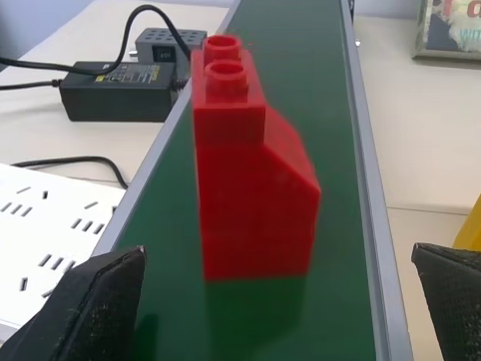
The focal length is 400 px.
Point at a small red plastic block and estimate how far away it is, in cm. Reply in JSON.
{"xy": [249, 160], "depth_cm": 9.6}
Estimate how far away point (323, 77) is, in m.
0.23
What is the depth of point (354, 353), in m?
0.10
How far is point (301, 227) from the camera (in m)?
0.11
